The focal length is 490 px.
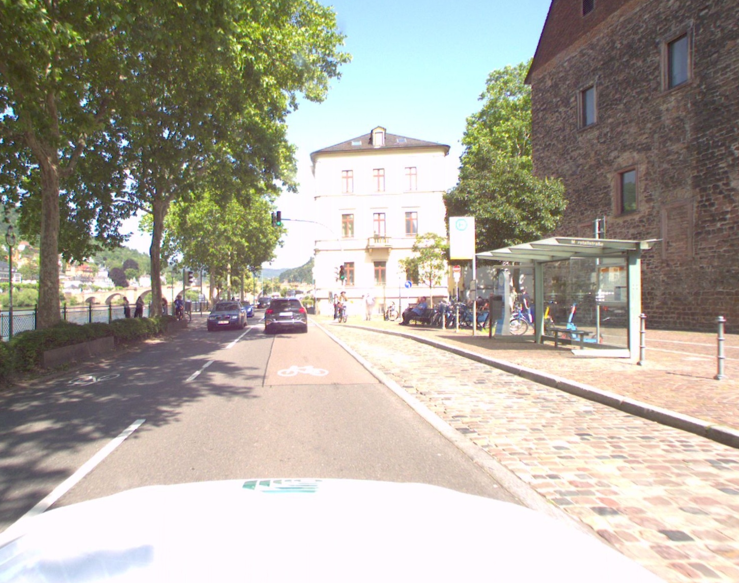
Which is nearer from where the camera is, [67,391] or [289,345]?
[67,391]

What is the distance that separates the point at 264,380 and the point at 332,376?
1271mm

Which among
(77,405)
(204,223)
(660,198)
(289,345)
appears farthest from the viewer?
(204,223)

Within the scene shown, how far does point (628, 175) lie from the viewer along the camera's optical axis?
2534 centimetres

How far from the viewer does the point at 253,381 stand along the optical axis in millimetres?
8597

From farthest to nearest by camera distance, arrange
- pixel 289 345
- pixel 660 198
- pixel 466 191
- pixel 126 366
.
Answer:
pixel 660 198
pixel 466 191
pixel 289 345
pixel 126 366

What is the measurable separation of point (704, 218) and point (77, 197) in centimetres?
2708

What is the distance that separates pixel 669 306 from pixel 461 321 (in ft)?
26.7

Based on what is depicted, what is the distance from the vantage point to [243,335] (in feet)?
64.1

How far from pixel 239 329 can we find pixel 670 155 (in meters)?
19.6

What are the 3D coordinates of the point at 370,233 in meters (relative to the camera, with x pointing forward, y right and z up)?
(43.22, -0.36, 4.90)

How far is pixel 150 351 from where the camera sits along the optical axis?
14418 millimetres

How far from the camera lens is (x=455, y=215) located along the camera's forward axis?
19000mm

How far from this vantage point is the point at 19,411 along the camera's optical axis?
6414mm

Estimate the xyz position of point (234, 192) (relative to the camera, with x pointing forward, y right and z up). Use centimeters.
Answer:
(3072, -882, 626)

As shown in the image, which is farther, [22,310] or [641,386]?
[22,310]

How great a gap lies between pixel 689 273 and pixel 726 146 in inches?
183

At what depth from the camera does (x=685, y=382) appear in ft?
25.3

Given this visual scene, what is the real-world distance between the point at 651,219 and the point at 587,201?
13.2 ft

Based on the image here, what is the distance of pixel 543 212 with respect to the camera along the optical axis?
59.0ft

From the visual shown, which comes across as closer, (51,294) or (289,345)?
(51,294)

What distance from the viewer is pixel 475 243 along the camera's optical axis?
60.2 ft

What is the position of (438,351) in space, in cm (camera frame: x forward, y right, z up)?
(1296, 159, -149)
